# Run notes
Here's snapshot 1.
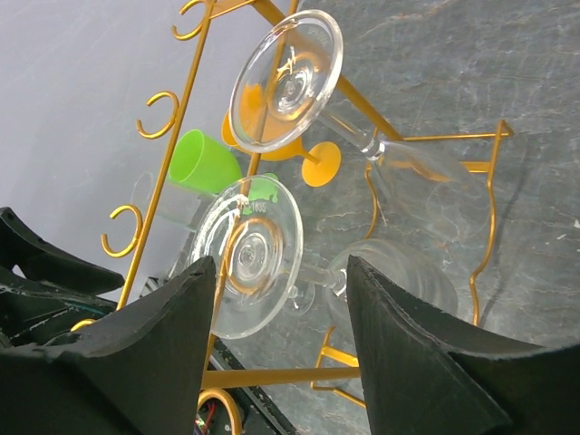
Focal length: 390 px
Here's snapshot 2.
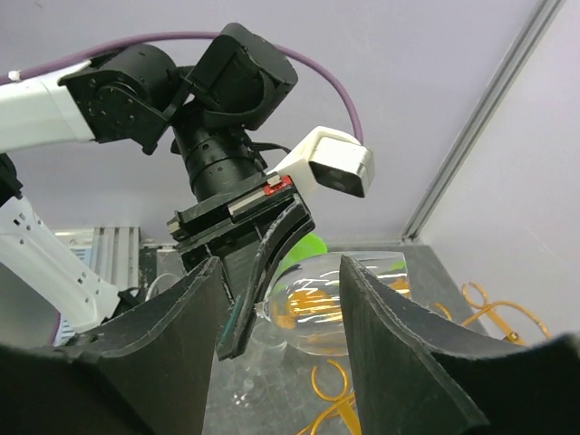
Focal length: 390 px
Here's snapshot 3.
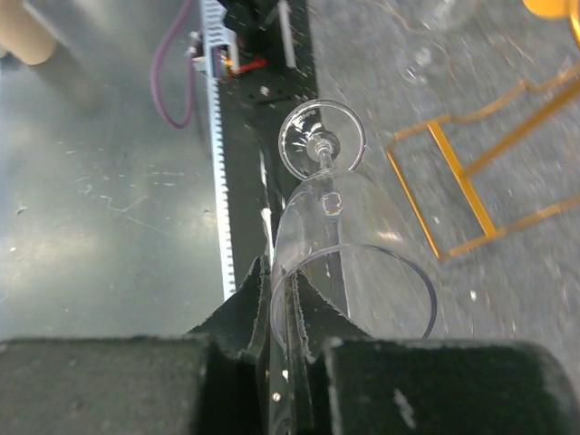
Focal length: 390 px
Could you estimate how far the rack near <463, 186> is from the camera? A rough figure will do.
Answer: Around 18 inches
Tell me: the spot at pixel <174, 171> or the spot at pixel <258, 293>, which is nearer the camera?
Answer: The spot at pixel <258, 293>
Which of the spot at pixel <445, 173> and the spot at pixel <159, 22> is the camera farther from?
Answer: The spot at pixel <159, 22>
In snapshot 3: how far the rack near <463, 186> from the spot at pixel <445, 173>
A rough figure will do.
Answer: Around 2 inches
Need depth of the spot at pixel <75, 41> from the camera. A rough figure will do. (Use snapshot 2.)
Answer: Around 23 inches
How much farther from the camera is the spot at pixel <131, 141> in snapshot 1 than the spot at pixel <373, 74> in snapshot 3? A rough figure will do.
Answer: 7 inches
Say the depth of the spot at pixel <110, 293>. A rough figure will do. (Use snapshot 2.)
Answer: Around 21 inches
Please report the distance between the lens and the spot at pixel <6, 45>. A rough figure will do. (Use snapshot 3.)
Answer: Around 22 inches
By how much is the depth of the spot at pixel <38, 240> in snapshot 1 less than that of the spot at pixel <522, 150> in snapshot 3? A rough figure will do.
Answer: 6 inches
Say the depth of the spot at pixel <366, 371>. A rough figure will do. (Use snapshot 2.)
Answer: Around 4 inches
